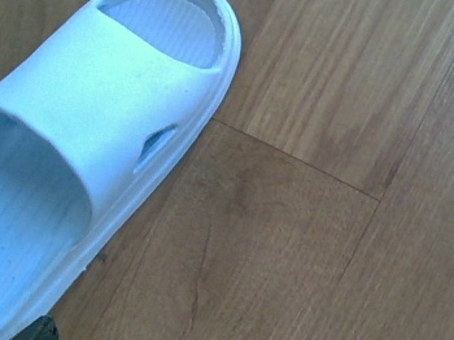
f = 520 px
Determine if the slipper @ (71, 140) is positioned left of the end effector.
Yes.
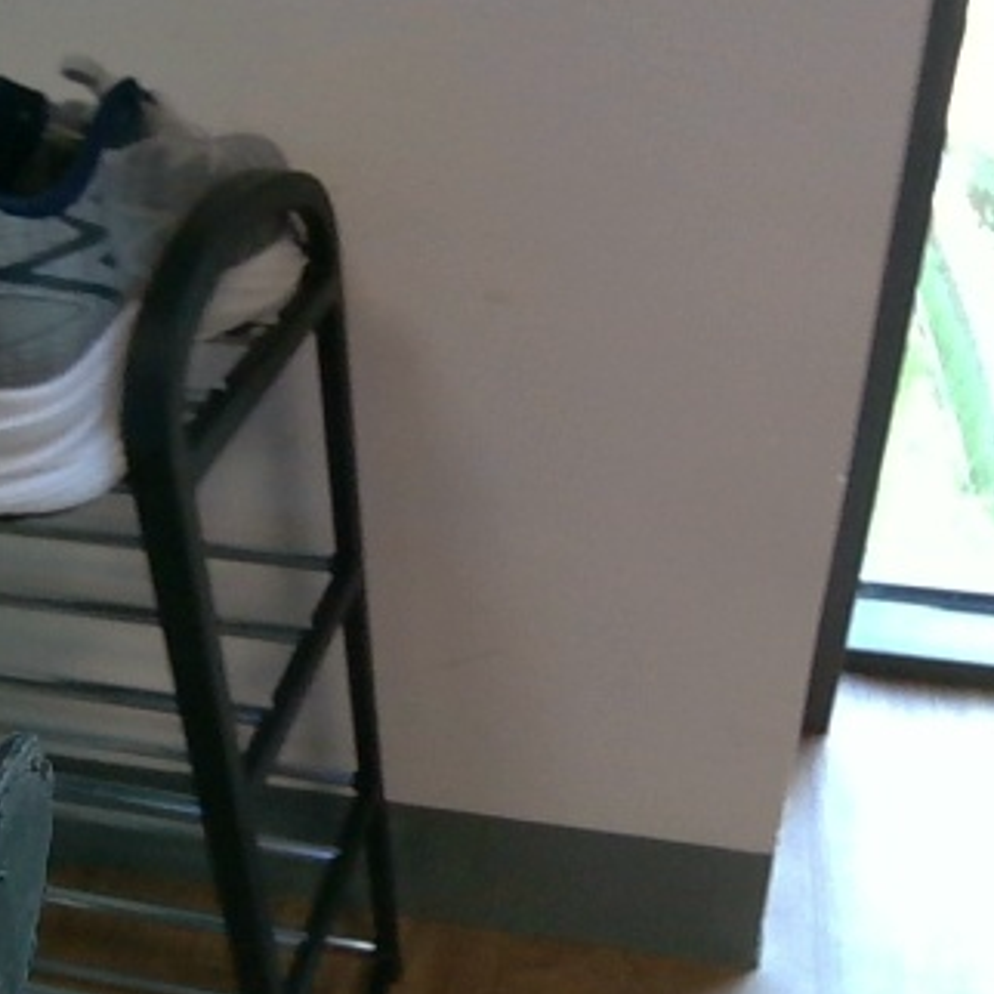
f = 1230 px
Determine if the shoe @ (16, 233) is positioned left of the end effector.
Yes.
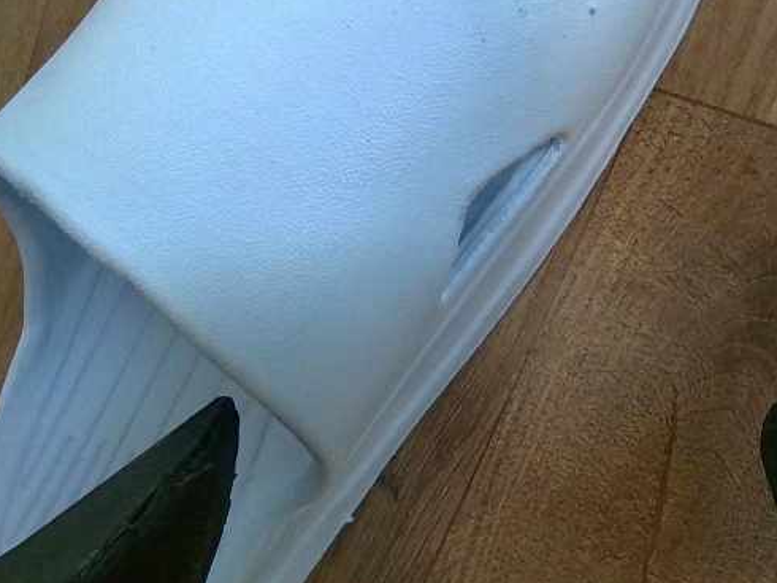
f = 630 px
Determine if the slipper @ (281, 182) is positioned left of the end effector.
Yes.
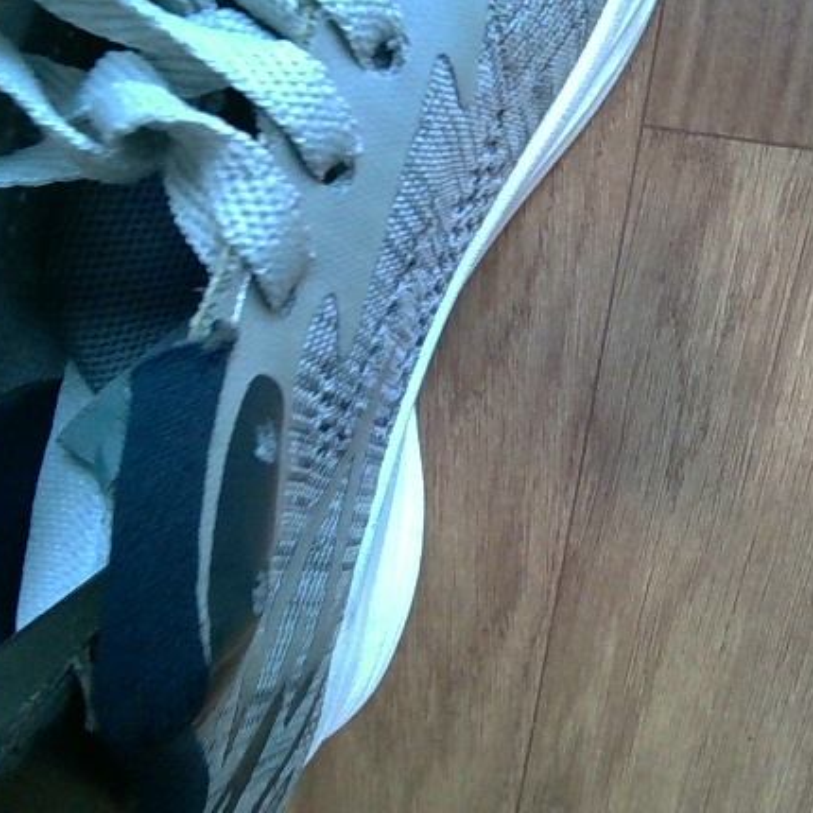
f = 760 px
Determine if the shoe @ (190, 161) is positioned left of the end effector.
Yes.
